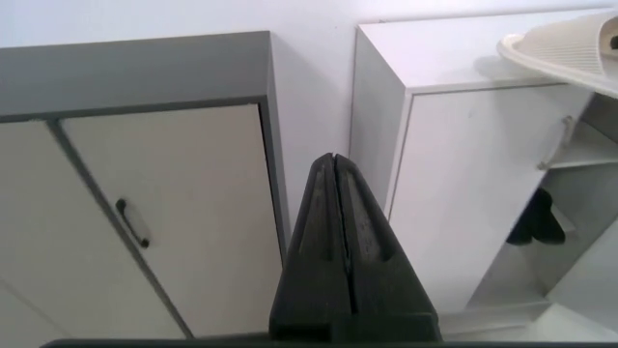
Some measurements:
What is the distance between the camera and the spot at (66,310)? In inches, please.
Close to 26.5 inches.
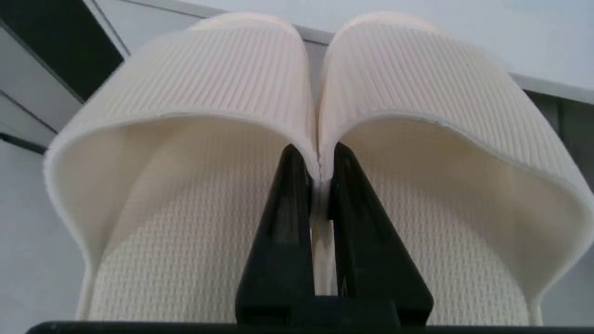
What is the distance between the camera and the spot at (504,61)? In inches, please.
Close to 9.8 inches.
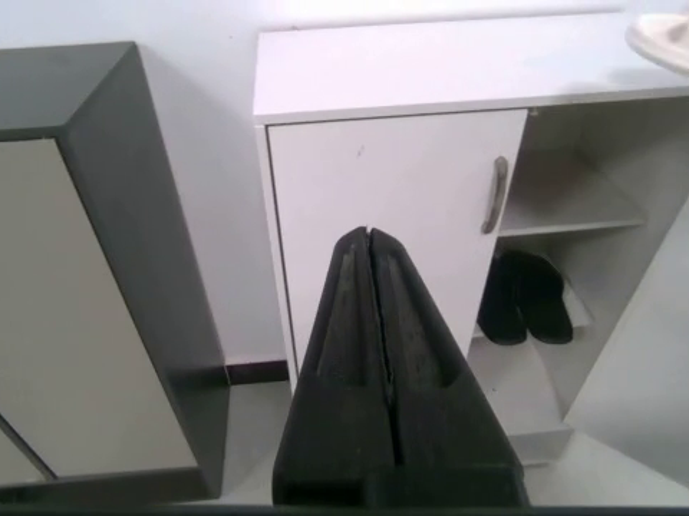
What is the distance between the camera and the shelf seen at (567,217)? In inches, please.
Close to 26.9 inches.
